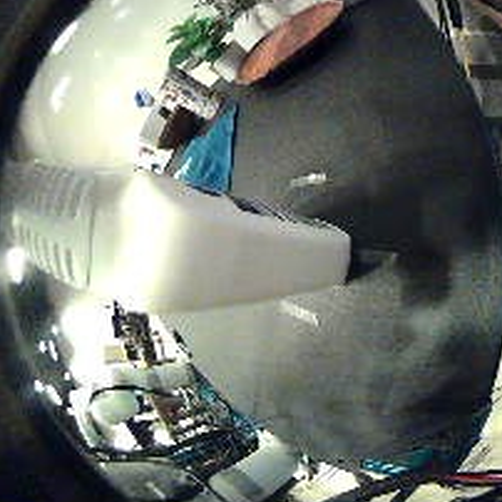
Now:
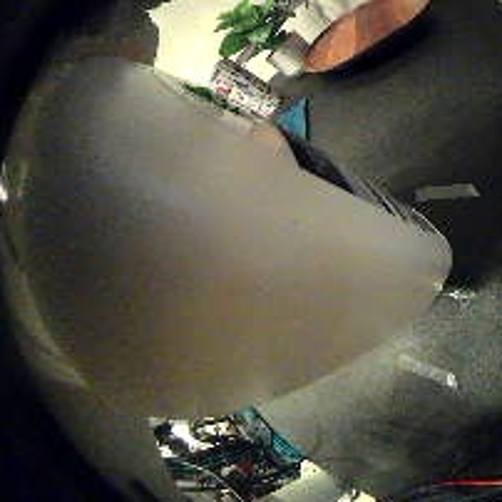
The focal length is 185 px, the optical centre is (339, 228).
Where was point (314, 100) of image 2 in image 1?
[246, 104]
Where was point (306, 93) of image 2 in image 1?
[239, 99]
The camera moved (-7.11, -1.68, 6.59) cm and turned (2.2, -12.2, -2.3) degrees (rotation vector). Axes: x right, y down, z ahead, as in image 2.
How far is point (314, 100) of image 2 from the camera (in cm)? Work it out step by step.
Match in image 1: (246, 104)
Lens distortion: too large to triangulate
Estimated depth ~ 28.4 cm
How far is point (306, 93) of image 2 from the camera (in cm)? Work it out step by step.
Match in image 1: (239, 99)
Lens distortion: too large to triangulate
Estimated depth ~ 31.2 cm
